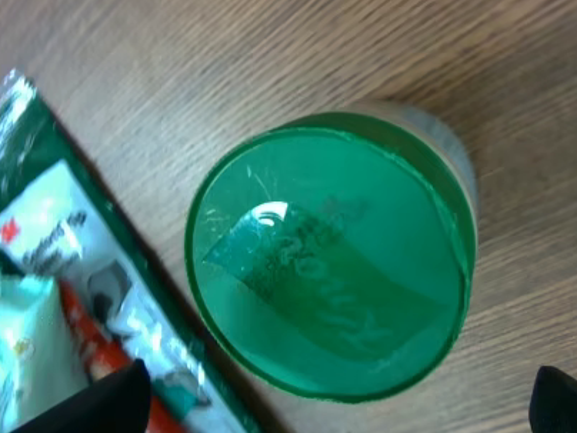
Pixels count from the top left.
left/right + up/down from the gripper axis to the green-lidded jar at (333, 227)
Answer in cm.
Left by 0.1 centimetres / up by 3.1 centimetres
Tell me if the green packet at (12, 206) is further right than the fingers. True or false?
False
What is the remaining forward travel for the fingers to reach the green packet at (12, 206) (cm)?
Approximately 12.9 centimetres
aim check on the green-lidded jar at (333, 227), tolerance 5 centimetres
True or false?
True
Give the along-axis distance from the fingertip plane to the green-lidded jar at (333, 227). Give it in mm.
Approximately 12 millimetres
